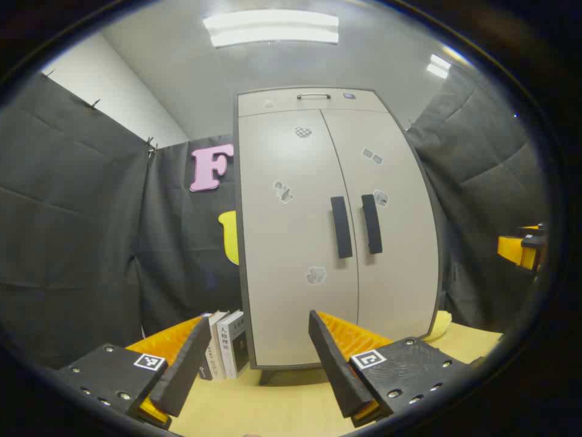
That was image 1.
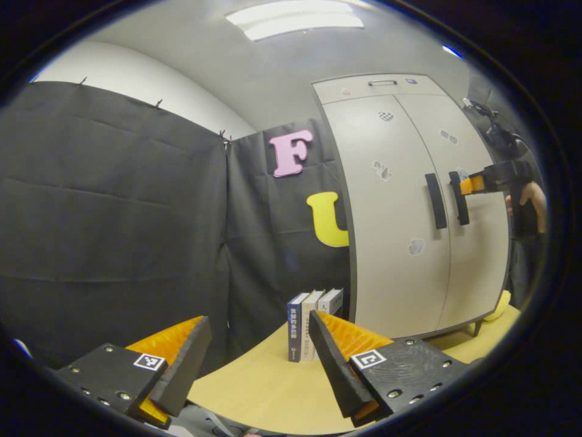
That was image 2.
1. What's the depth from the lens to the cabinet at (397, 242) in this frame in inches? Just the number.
17.4
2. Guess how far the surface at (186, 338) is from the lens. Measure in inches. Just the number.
3.6
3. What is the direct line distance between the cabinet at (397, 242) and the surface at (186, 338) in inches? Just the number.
19.3
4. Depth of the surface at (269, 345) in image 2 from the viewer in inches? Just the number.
25.5
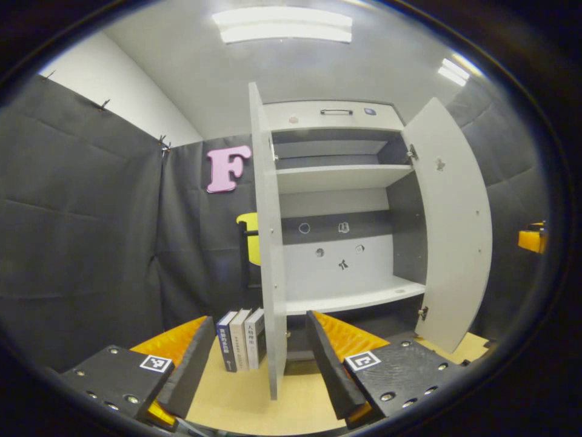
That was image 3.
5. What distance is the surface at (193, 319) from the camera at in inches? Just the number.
7.7
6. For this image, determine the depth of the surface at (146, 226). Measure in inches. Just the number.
7.8
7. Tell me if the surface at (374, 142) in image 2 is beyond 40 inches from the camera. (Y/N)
N
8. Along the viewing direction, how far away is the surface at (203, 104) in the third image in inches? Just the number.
14.0
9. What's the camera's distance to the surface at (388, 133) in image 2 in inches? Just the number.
18.4
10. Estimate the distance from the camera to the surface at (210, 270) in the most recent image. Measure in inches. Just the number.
8.2
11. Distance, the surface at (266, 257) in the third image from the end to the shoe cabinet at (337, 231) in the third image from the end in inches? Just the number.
6.9
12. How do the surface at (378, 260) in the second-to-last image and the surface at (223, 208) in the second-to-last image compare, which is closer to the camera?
surface at (378, 260) in the second-to-last image
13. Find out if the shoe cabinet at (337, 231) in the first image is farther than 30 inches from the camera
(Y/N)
N
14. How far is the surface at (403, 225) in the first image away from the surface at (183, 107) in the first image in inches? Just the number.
110.9
